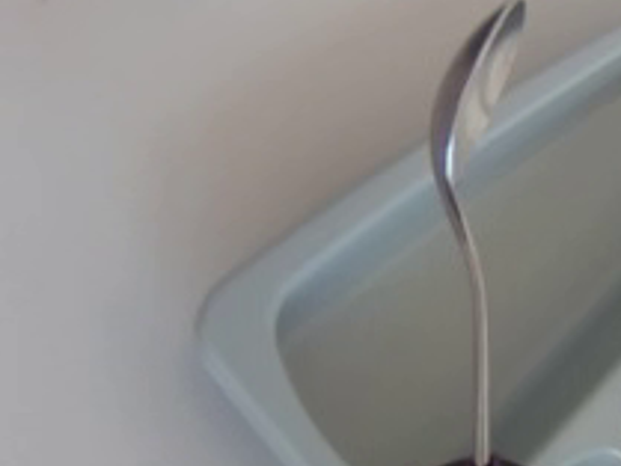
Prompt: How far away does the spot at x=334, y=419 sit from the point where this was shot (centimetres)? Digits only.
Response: 18.7

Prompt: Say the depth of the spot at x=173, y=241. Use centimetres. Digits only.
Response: 19.6

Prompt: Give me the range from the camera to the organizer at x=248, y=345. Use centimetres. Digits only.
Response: 15.7

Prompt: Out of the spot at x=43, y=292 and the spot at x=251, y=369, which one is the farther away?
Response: spot at x=43, y=292

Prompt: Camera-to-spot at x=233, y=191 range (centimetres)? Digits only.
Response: 20.7

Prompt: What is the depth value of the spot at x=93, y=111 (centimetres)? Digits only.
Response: 20.4

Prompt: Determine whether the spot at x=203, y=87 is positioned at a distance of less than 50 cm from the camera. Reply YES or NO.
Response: YES

